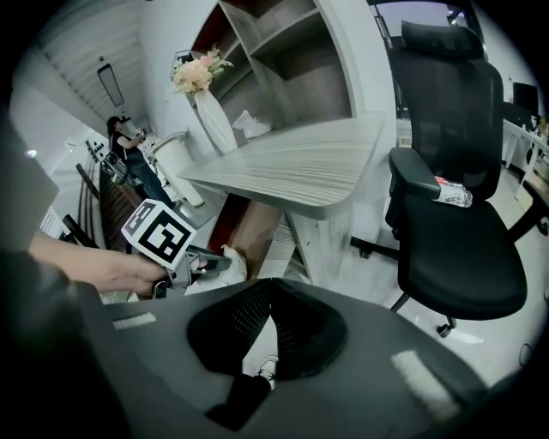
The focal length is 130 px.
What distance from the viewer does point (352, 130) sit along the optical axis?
0.162 m

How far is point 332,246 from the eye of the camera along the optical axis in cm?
40.1

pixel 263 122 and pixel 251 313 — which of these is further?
pixel 263 122

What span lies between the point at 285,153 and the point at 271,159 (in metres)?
0.020

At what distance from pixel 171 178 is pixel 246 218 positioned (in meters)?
1.415

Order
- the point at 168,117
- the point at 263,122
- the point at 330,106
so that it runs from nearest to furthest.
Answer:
1. the point at 330,106
2. the point at 263,122
3. the point at 168,117

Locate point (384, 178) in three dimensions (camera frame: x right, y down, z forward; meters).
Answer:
(0.417, -0.132, 0.393)

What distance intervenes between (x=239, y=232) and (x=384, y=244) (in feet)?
2.651

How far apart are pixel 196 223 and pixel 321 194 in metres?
1.319

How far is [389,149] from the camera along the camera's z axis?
0.322m

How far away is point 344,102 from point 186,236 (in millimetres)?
541

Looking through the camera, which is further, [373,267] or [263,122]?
[373,267]

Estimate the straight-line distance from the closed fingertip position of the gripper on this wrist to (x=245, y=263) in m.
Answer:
0.194

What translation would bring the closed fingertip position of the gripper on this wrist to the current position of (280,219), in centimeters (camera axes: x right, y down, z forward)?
(1.7, -4.5, 9.6)

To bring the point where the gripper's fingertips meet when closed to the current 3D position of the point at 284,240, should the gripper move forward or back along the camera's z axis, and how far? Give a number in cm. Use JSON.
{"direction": "forward", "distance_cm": 11.6}

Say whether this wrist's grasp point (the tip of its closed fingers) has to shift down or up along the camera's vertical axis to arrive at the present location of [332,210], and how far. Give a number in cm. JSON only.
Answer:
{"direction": "up", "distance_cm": 5.5}

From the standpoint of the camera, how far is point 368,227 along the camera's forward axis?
0.592m

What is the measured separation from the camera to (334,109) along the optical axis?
0.338 meters

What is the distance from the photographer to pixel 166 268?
157 millimetres

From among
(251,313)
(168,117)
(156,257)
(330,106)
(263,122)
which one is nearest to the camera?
(251,313)

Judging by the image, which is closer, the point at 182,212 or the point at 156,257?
the point at 156,257

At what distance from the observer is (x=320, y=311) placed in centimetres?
5.7

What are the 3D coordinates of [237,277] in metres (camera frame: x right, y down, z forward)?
(-0.075, 0.131, 0.247)

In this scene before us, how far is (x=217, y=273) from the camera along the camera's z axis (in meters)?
0.263

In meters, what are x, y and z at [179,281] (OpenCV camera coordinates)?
(-0.149, 0.108, 0.167)

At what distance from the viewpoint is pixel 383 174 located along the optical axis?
38.8 centimetres

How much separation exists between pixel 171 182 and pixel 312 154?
5.569 ft
